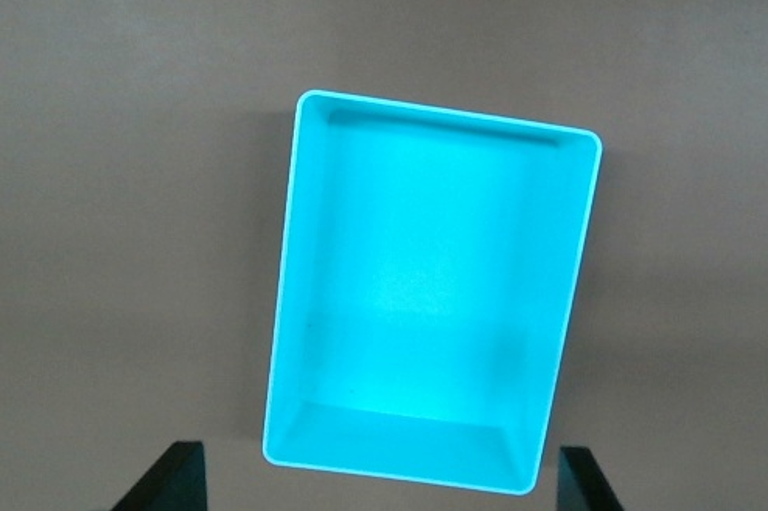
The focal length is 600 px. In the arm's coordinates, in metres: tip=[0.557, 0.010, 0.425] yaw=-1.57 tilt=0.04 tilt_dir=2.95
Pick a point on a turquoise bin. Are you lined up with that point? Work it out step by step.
Turquoise bin: at (439, 221)
Where the gripper would land: (414, 233)
Error right in the image ~ 0.023 m
Error up in the image ~ 0.011 m
Image right, in the arm's axes = (cos(yaw), sin(yaw)) = (cos(-1.57), sin(-1.57)) = (0.001, -1.000)
Image up, in the arm's axes = (-sin(yaw), cos(yaw)) = (1.000, 0.001)
Move = error right * image right + error up * image up = 0.023 * (0.001, -1.000) + 0.011 * (1.000, 0.001) = (0.011, -0.023) m
Target = tip + move = (0.557, 0.010) + (0.011, -0.023) = (0.568, -0.013) m
Distance to move = sqrt(0.011**2 + (-0.023)**2) = 0.025 m
Lined up (within 0.02 m)? 0.025 >= 0.02, so no
